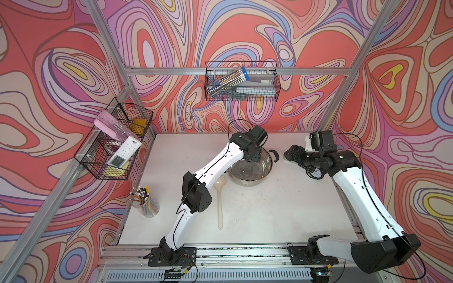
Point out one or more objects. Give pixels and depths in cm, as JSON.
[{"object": "pen pack blue cap", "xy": [240, 75], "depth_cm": 79.2}, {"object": "white remote device", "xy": [130, 146], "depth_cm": 69.5}, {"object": "grey white box", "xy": [257, 85], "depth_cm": 89.6}, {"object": "glass cup with pens", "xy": [141, 194], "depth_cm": 75.1}]
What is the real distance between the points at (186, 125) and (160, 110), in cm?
19.5
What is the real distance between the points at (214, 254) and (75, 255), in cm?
51.9
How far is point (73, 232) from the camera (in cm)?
62.3
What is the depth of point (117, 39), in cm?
80.6
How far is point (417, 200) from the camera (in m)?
0.61
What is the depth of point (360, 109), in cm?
86.8
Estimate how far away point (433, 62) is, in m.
0.57
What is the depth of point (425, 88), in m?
0.58
